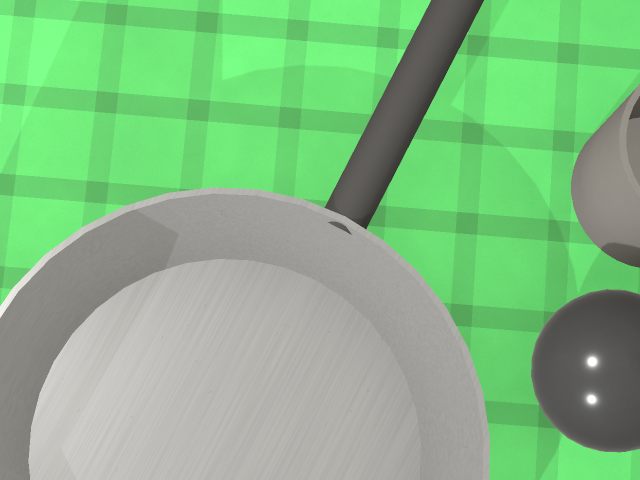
Estimate the distance that separates the ball located at (x=592, y=370) and the point at (x=21, y=311). Answer in a sentence.
The Euclidean distance from the ball located at (x=592, y=370) to the point at (x=21, y=311) measures 25.8 cm.
Along the viewing direction, how far away is the ball located at (x=592, y=370)? Answer in a sentence.
The photo places the ball located at (x=592, y=370) at a depth of 60.0 cm.
Work out how far the point at (x=105, y=315) is from the camera's viewpoint. Answer in a sentence.
From the lens, the point at (x=105, y=315) is about 66.4 cm away.
How far is the point at (x=153, y=362) from me, looking through this camera? Answer in a sentence.
The point at (x=153, y=362) lies at roughly 66.1 cm from the camera.
distance camera the point at (x=367, y=381)
Answer in a sentence.
In camera coordinates, the point at (x=367, y=381) has a depth of 66.2 cm.
Please report the distance between the lens and the point at (x=579, y=200). Answer in a sentence.
From where the picture was taken, the point at (x=579, y=200) is about 66.9 cm away.
